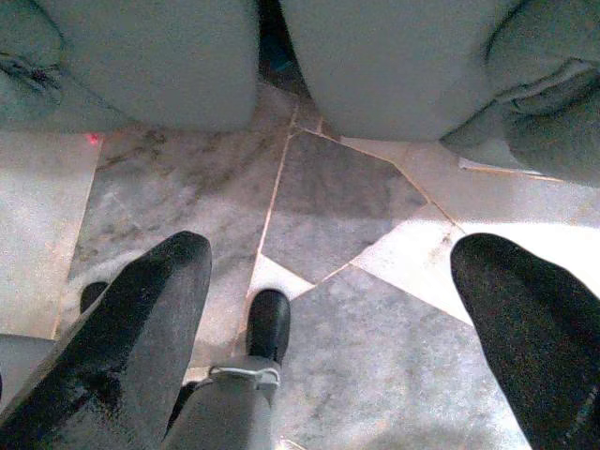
Input: The floor tiles at 337,198 — depth? Round it.
Output: Approximately 0.63 m.
Input: Depth to the spot at pixel 553,64, please. Round it.
Output: Approximately 0.22 m.
Input: The floor tiles at 337,198 and the spot at pixel 199,283: distance? Round it.
Output: Approximately 0.55 m.
Input: depth check: the spot at pixel 199,283 vs the spot at pixel 79,287, which is farther
Output: The spot at pixel 79,287.
Input: How far apart are the spot at pixel 509,137 and the spot at pixel 163,387 in real space, point to point? Round it.
Output: Approximately 0.37 m.
